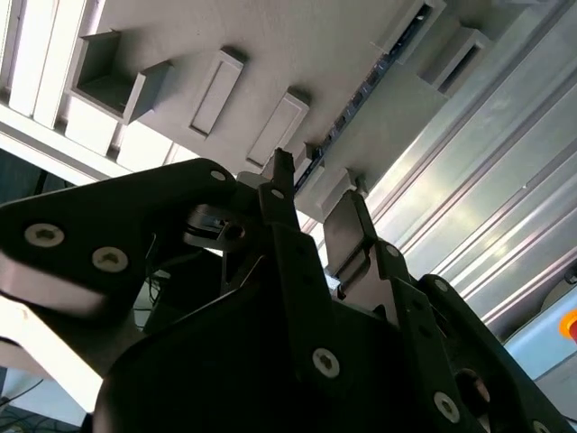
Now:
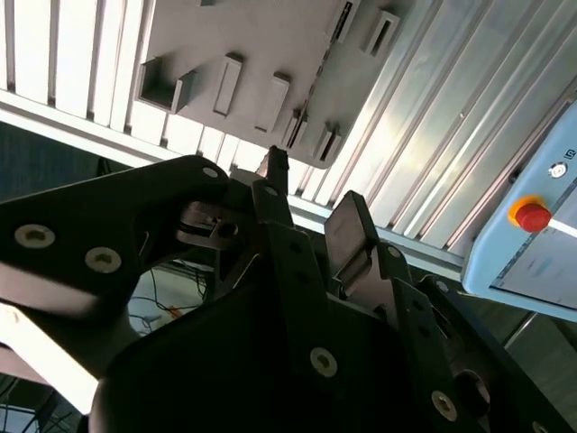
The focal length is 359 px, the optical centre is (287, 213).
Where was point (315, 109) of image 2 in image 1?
[338, 150]
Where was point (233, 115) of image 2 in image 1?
[219, 135]
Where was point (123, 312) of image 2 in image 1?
on the gripper
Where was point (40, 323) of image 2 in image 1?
on the gripper
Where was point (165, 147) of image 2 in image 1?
[114, 160]
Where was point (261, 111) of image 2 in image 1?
[261, 138]
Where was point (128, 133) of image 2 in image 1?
[61, 131]
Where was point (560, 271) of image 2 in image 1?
out of view
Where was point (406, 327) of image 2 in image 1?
on the gripper
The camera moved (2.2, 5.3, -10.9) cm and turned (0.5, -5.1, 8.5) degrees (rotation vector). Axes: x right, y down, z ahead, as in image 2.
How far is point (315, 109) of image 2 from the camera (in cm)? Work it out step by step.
In image 1: (338, 150)
Lens distortion: small
Corrected for the turn = (338, 150) rotated by (-0.5, 5.1, -8.5) degrees = (361, 143)
Parallax in x = 361 - 315 = 46 px
Pixels from centre = 361 - 287 = 74 px
Depth = (focal length * move right - pixels from centre * move ahead) / parallax = (359 * 2.2 - 74 * (-10.9)) / 46 = (789.8 - (-806.6)) / 46 = 1596.4 / 46 = 34.7 cm
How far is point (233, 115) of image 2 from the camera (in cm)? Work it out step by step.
In image 1: (219, 135)
Lens distortion: small
Corrected for the turn = (219, 135) rotated by (-0.5, 5.1, -8.5) degrees = (241, 148)
Parallax in y = 148 - 115 = 33 px
Pixels from centre = 148 - 213 = -65 px
Depth = (focal length * move down - pixels from centre * move ahead) / parallax = (359 * 5.3 - (-65) * (-10.9)) / 33 = (1902.7 - 708.5) / 33 = 1194.2 / 33 = 36.2 cm
